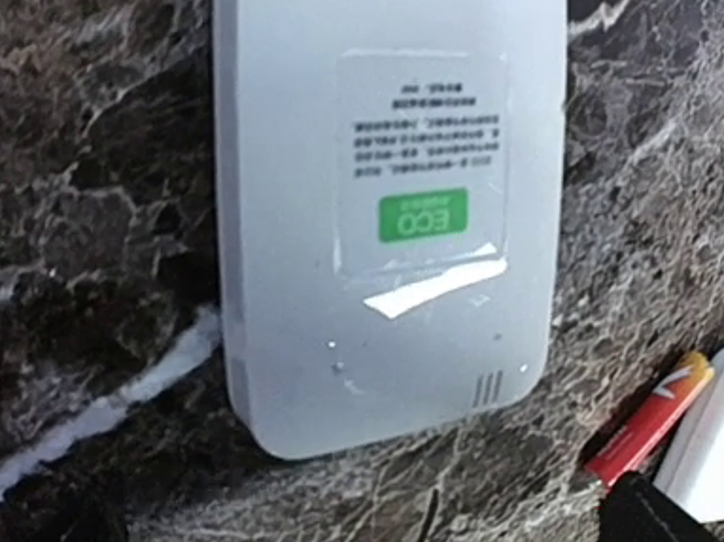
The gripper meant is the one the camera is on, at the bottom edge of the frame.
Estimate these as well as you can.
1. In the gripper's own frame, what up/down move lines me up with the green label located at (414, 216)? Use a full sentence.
The up/down move of the end effector in its own frame that lines it up with the green label located at (414, 216) is 0.044 m up.
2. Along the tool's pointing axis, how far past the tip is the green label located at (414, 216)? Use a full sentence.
For the fingertips to be even with the green label located at (414, 216), the arm must advance 0.019 m.
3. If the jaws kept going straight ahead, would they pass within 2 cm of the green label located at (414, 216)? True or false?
False.
